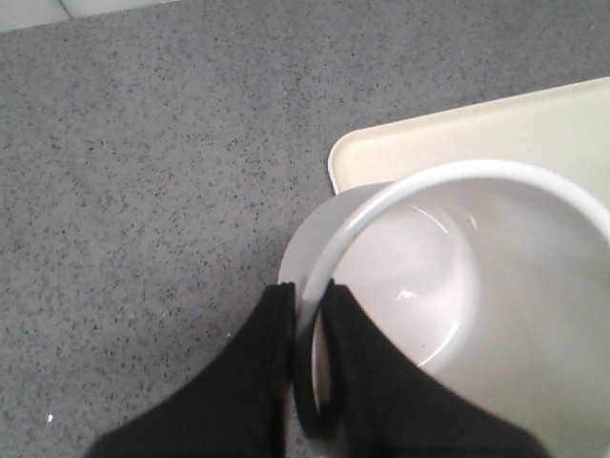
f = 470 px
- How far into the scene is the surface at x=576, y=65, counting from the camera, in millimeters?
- ~461 mm.
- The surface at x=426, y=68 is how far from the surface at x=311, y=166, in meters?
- ~0.157 m.
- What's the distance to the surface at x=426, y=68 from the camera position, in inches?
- ~18.1 in.
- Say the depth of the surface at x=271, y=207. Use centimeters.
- ~40.2 cm.
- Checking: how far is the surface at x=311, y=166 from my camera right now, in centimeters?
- ~41.8 cm.
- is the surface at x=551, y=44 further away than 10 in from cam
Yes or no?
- Yes.
